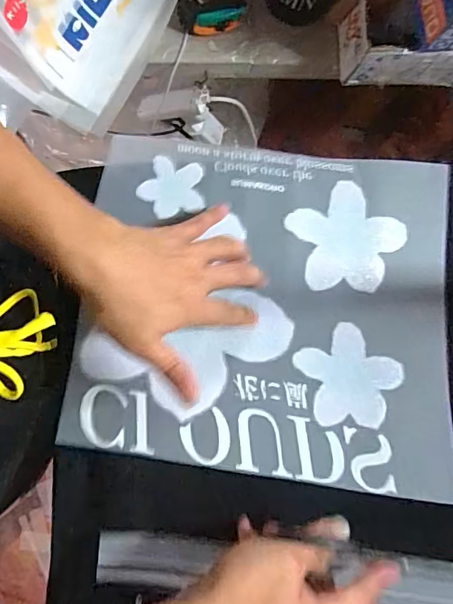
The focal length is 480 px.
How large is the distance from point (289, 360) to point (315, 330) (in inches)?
1.43

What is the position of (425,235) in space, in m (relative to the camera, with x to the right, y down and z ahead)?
(0.178, -0.069, 0.477)

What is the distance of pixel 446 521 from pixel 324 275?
0.20 metres

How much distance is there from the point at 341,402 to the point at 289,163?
218 mm

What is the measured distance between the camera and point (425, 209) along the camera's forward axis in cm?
47.8

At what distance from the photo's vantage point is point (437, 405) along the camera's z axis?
454 mm

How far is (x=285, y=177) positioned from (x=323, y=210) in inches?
1.84

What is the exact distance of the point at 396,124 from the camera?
43.34 inches

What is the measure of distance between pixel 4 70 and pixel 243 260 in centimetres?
38.0

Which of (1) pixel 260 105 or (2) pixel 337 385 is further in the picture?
(1) pixel 260 105

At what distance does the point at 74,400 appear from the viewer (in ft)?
1.36

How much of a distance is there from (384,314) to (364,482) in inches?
5.47

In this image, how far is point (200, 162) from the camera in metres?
0.45

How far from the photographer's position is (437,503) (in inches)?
17.10

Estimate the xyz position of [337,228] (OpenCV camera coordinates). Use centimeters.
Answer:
(9.9, -7.5, 46.6)

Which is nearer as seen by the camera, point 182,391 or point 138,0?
point 182,391

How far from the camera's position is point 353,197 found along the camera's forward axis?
46.9cm

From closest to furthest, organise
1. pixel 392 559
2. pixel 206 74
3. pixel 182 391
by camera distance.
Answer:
pixel 182 391 → pixel 392 559 → pixel 206 74

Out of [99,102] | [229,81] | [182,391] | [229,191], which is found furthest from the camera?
[229,81]

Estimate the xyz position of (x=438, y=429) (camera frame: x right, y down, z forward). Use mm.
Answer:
(165, 95, 449)

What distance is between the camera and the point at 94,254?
12.56 inches

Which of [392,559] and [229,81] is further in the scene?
[229,81]

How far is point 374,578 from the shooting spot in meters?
0.40
